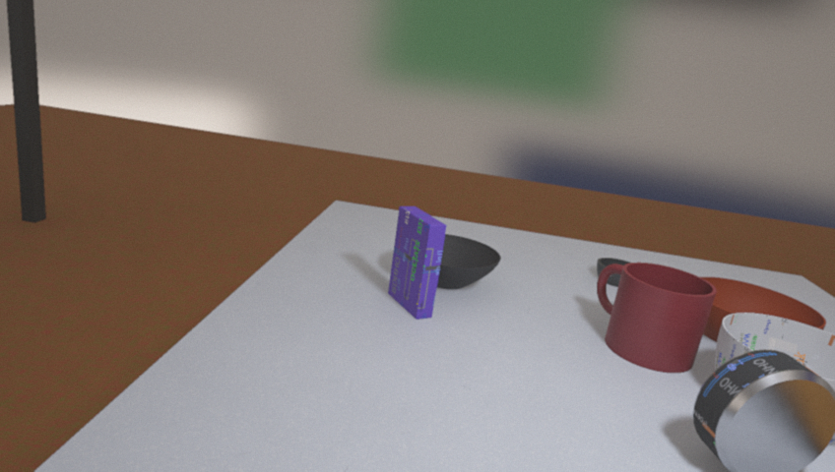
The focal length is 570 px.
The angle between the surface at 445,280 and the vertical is 45 deg.
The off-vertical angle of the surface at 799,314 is 12 deg.
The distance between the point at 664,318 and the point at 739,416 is 6 inches.
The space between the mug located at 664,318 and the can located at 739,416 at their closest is 4 inches.
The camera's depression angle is 17 deg.
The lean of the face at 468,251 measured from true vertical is 37 deg.
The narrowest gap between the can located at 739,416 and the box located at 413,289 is 9 inches.
